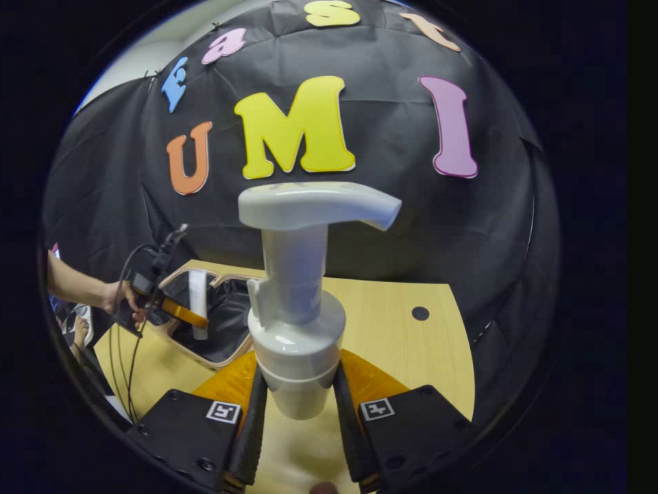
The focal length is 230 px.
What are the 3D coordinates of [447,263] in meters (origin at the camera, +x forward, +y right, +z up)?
(0.654, 0.385, -0.050)

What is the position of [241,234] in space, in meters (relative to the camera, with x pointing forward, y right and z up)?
(0.822, -0.332, 0.061)

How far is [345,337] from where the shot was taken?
20.79 inches

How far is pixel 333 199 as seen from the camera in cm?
6.7

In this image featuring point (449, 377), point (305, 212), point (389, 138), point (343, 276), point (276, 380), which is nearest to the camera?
point (305, 212)

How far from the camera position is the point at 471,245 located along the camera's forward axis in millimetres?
606

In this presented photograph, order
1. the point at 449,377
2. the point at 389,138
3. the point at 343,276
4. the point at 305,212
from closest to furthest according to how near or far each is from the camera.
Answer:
the point at 305,212 → the point at 449,377 → the point at 389,138 → the point at 343,276

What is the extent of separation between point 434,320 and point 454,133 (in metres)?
0.58

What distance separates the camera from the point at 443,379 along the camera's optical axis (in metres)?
0.37

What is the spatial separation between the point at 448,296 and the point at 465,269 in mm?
116

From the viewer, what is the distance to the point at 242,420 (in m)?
0.06

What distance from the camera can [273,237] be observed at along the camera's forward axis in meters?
0.07

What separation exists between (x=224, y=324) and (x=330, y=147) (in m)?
0.64

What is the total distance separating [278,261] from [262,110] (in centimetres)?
72.0

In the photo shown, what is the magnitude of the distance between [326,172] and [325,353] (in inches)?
23.78

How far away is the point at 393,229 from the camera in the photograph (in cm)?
64.3

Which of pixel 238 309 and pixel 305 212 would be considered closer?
pixel 305 212

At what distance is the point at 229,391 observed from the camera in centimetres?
8.1

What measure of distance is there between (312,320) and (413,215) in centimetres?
58.6

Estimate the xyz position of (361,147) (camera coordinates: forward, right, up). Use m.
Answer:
(0.555, 0.097, 0.305)

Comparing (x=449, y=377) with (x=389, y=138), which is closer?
(x=449, y=377)

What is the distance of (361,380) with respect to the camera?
101mm

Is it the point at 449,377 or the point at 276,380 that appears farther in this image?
the point at 449,377
